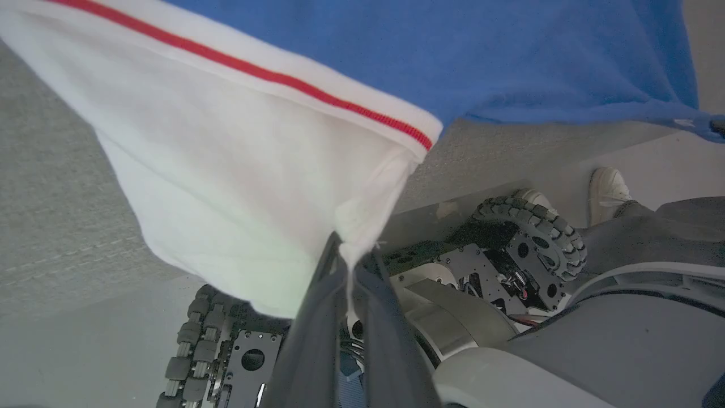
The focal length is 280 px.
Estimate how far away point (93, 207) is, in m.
0.120
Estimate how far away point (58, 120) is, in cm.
10.2
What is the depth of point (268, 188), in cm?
11.7
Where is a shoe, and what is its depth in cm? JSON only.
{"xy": [610, 196], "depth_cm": 59.3}
